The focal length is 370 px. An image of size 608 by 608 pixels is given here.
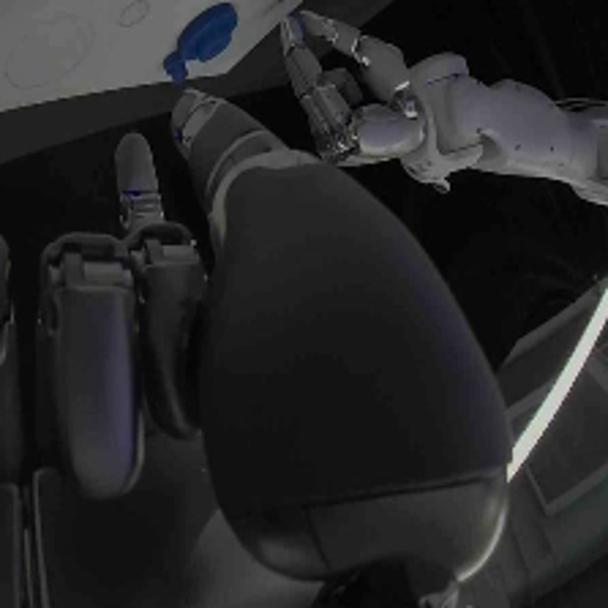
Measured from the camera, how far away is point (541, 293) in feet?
4.413

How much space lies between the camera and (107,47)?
0.658 ft

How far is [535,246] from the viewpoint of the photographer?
1.275 m

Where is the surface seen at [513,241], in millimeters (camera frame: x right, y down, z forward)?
(760, -145, 1227)

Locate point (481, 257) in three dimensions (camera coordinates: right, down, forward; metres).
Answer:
(0.602, -0.102, 1.189)

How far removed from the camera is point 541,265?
1.303 meters

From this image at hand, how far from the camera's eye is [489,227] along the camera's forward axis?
1176 mm

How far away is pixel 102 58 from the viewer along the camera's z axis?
8.16 inches

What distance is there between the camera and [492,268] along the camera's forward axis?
1.215 m

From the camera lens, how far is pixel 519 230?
1224mm

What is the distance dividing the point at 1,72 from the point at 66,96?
0.269 feet

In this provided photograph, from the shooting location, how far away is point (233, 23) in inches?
10.81

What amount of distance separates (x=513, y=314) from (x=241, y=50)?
4.254 feet

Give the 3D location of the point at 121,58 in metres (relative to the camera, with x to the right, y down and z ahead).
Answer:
(-0.137, -0.149, 0.227)

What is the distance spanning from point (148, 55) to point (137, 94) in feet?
0.243
